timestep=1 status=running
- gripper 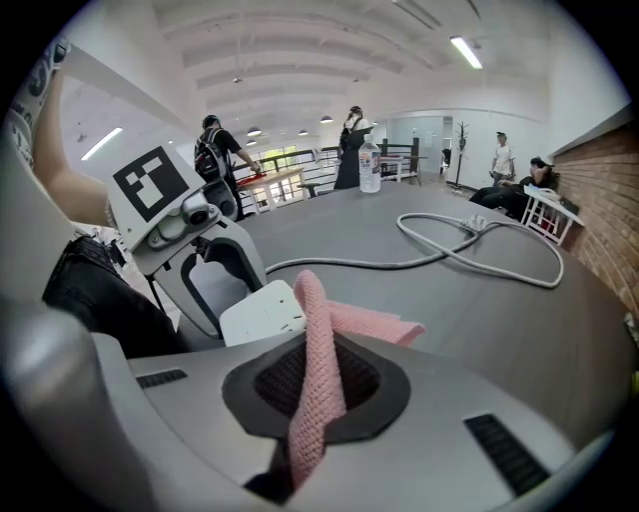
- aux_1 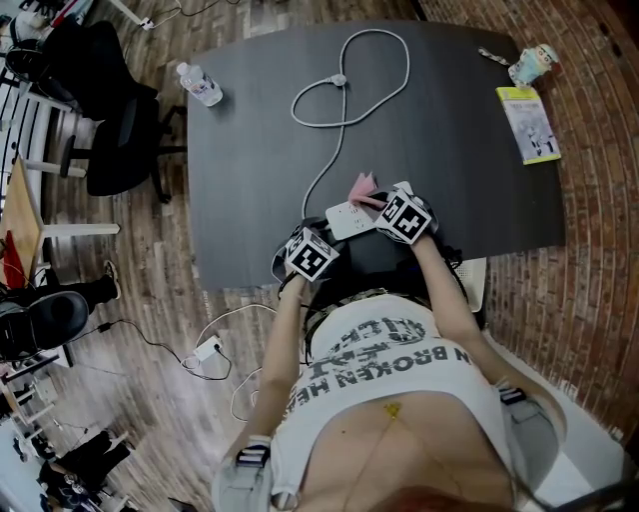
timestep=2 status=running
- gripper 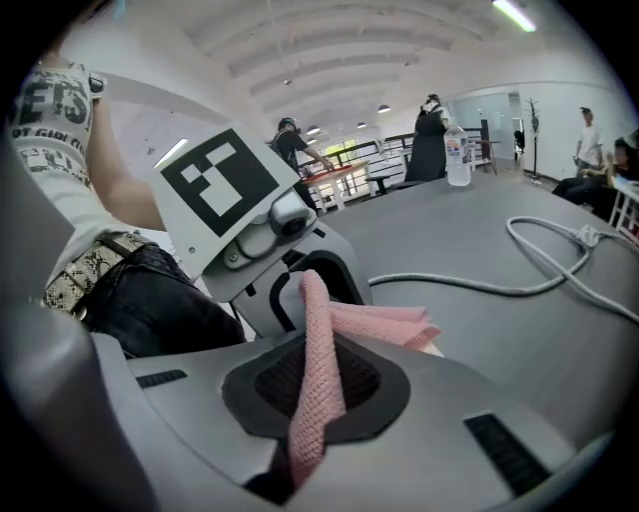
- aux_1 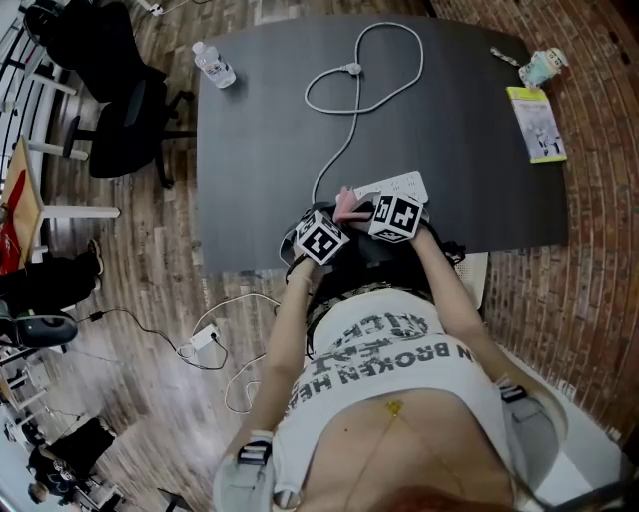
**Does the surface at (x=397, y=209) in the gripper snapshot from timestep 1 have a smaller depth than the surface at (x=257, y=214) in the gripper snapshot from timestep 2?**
No

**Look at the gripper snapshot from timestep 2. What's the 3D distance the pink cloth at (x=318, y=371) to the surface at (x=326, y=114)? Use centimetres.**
~571.6 centimeters

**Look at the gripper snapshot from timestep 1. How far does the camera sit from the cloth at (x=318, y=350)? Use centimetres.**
~7.6 centimeters

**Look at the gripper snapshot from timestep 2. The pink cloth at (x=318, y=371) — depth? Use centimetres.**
~6.6 centimeters

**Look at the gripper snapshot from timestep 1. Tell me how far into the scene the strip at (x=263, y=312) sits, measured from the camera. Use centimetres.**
~13.6 centimeters

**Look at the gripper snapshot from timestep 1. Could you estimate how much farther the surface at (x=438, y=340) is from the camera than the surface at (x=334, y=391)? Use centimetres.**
~5.1 centimeters

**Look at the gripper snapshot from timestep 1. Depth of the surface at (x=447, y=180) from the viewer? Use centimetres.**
~343.0 centimeters

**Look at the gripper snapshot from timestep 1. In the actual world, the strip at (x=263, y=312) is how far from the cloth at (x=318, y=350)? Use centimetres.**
~8.2 centimeters

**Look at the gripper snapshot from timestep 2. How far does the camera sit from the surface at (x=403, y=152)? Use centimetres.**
~200.7 centimeters

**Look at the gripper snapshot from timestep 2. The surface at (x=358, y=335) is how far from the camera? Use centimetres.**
~9.6 centimeters

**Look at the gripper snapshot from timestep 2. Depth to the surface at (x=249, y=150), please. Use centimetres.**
~8.0 centimeters

